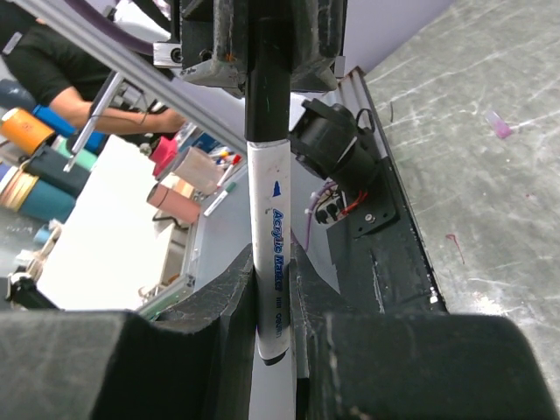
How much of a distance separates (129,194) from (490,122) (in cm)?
263.1

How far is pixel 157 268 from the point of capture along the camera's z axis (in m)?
2.345

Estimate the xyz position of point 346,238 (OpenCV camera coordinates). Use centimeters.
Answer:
(8.5, 4.3, 48.7)

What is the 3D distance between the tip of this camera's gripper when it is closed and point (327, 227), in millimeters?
387

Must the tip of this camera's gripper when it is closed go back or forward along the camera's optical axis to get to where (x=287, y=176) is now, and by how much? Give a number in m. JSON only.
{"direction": "back", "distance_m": 0.044}

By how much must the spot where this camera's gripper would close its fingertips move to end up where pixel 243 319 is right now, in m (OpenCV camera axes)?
(-0.006, 0.010, -0.060)

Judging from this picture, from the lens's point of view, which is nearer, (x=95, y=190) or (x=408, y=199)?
(x=408, y=199)

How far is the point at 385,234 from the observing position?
445 mm

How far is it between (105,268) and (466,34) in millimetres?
2378

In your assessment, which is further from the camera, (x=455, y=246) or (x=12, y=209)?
(x=12, y=209)

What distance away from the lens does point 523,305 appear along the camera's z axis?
298 millimetres

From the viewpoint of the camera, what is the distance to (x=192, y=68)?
0.375 ft

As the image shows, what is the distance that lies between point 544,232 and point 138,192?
8.951 feet

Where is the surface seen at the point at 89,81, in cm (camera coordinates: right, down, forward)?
(-70.8, -45.5, 122.3)

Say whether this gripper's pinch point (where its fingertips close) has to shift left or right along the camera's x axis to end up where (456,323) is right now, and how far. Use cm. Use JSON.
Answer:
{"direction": "right", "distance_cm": 2.2}

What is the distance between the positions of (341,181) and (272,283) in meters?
0.383

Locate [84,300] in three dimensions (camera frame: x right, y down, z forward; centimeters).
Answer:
(-124.1, 56.7, 209.0)

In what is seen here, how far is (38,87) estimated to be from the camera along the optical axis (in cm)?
115.6

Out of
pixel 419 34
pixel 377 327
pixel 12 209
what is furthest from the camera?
pixel 12 209

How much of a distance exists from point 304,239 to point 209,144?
638 mm

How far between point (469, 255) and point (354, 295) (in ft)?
0.467

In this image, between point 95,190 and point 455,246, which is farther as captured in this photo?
point 95,190

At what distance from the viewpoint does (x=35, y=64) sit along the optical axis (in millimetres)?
1136

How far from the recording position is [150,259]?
2.488 metres

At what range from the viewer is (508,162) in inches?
14.59

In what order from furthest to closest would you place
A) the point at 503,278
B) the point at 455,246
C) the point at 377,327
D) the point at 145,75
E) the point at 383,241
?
the point at 145,75, the point at 383,241, the point at 455,246, the point at 503,278, the point at 377,327

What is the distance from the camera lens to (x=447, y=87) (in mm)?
491
